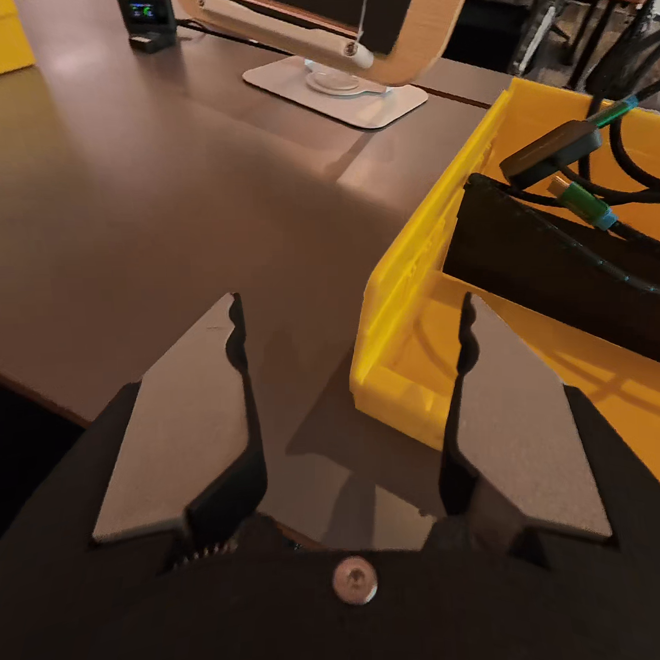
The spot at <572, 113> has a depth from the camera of 0.29 m.
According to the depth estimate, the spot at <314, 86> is 0.50 m from the camera.
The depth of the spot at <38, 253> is 0.29 m.
